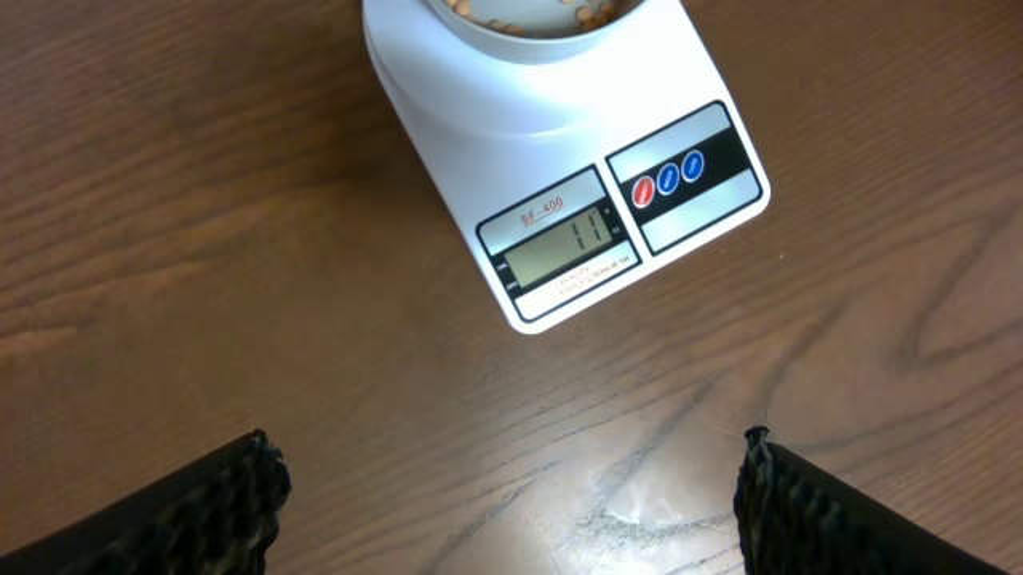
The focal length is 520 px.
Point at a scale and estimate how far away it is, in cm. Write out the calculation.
Location: (577, 133)
Edge pixels: (432, 177), (698, 36)
Size in the image = sqrt((698 - 432)^2 + (177 - 36)^2) = 301 px
Real size: about 15.1 cm
Distance from the camera = focal length * real size / size in the image = 520 * 15.1 / 301 = 26.1 cm
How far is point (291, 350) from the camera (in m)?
0.267
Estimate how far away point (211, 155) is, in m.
0.268
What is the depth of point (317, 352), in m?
0.268
